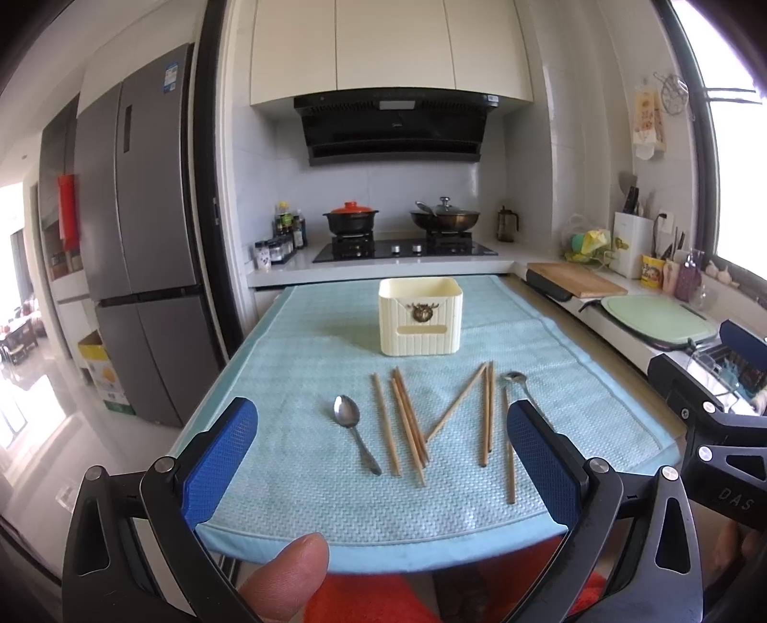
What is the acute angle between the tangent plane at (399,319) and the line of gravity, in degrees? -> Approximately 1 deg.
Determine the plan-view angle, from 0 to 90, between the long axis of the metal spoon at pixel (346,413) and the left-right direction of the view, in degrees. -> Approximately 59 deg.
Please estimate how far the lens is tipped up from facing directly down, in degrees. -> Approximately 67 deg.
